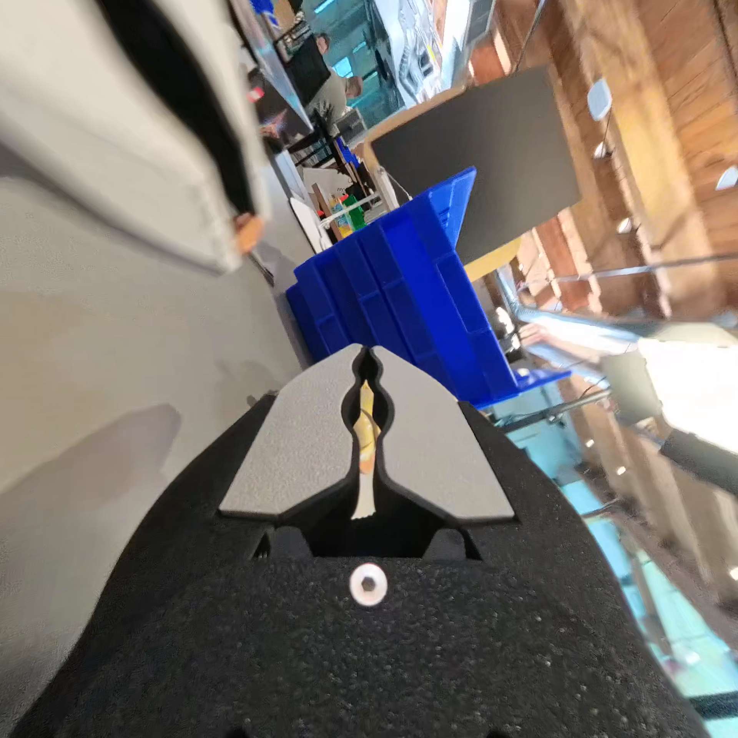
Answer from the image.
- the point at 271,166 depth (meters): 0.518
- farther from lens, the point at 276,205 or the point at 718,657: point at 718,657
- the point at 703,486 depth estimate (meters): 4.373
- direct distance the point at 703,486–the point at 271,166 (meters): 6.540
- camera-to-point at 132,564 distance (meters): 0.055
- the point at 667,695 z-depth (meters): 0.043
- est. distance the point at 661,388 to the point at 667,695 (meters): 0.855
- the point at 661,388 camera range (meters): 0.665
